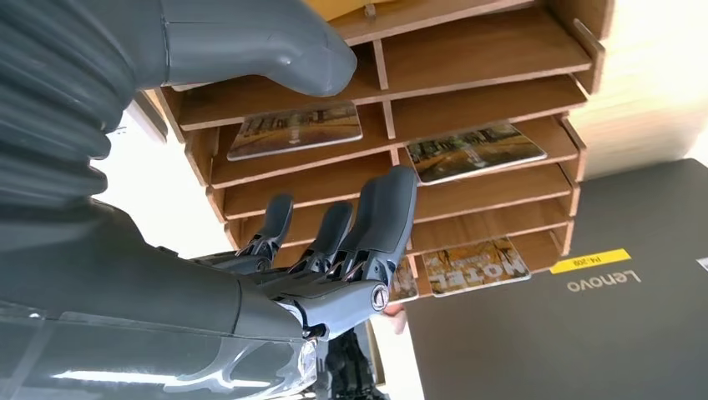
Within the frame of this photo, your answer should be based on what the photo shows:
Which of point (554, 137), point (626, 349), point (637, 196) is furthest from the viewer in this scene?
point (637, 196)

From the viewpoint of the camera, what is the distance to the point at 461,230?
8.85 inches

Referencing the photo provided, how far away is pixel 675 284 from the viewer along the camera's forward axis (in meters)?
0.298

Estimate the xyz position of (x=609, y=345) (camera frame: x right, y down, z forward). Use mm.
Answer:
(199, 109, 275)

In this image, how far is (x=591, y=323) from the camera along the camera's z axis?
0.290 m

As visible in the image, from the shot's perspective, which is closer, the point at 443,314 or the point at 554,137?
the point at 554,137

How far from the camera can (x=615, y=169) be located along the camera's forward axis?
39.9 cm

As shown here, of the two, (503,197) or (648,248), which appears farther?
(648,248)

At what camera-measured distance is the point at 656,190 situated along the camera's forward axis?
0.374 meters

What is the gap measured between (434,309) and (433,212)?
0.153 meters

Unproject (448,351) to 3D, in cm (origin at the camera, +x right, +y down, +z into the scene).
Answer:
(8.1, 12.4, 30.2)

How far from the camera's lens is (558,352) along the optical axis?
281 mm

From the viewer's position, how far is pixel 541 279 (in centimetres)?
33.0

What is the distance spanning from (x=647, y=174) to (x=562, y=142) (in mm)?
291

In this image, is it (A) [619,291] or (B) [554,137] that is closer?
(B) [554,137]

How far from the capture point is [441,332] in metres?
0.315

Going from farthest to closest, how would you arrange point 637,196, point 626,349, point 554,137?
point 637,196 → point 626,349 → point 554,137

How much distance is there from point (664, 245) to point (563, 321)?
0.129 meters

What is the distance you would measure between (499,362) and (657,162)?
305 millimetres

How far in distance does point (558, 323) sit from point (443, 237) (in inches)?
6.16

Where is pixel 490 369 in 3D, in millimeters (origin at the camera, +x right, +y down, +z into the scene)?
(109, 131, 283)

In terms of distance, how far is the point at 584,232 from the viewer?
35.6 centimetres

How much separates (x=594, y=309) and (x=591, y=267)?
4.5 centimetres
